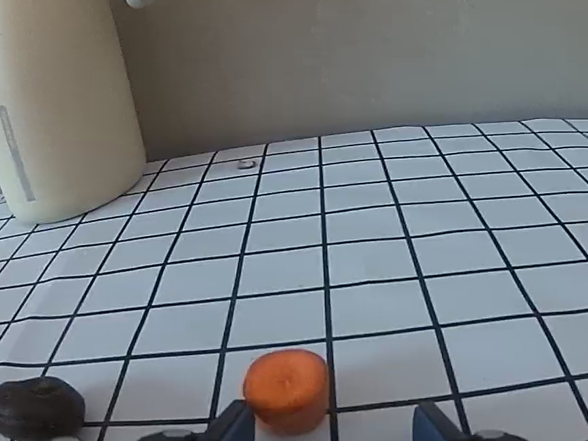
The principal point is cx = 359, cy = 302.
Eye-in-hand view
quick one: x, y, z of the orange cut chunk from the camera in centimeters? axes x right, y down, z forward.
(-1.5, 3.0, 15.1)

